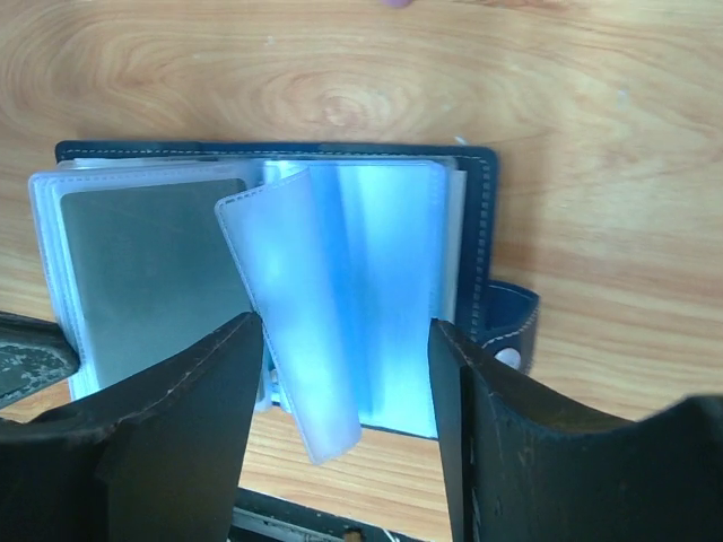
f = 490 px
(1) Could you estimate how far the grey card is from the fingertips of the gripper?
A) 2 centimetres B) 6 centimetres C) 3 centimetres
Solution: B
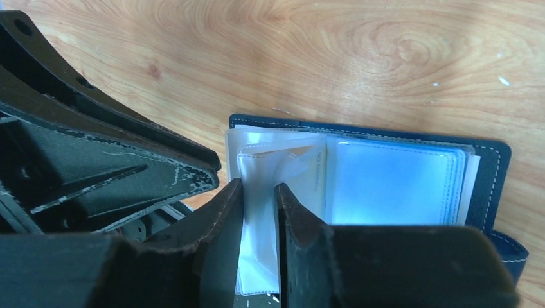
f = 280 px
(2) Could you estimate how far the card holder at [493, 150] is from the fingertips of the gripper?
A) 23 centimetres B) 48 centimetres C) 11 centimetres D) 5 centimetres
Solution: C
